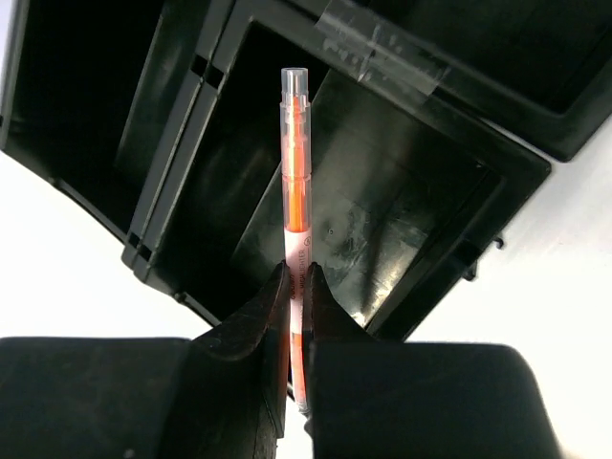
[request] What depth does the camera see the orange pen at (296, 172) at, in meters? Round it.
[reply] 0.12m
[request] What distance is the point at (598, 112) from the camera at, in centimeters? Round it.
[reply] 10cm
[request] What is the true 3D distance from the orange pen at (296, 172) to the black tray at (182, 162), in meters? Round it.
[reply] 0.07m
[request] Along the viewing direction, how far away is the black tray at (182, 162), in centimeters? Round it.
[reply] 16cm
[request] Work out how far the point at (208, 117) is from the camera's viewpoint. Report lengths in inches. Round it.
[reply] 6in
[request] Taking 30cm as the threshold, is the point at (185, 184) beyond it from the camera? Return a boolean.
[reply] false
